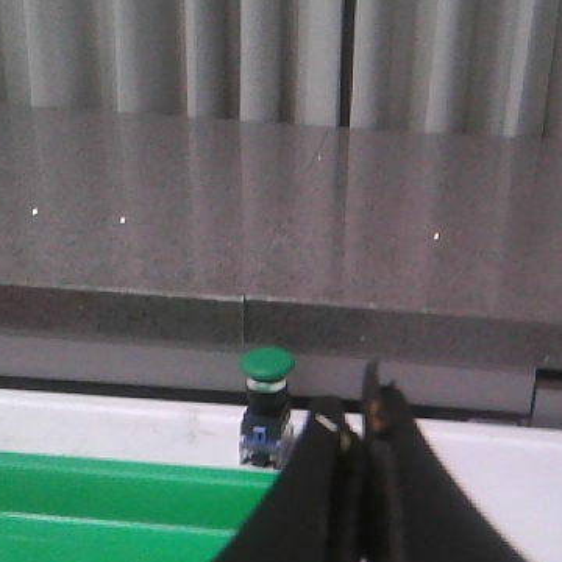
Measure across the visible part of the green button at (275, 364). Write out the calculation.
Real span ~ 3.5 cm
Edges: (242, 364), (294, 364)
Apparent span = 294 - 242 = 52 px
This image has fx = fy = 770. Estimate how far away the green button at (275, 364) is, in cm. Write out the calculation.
Depth = focal length * real span / apparent span = 770 * 3.5 / 52 = 51.8 cm
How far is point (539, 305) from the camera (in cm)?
59.2
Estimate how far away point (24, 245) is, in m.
0.654
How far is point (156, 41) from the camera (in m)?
1.160
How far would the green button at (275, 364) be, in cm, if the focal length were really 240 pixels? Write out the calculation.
Depth = focal length * real span / apparent span = 240 * 3.5 / 52 = 16.2 cm
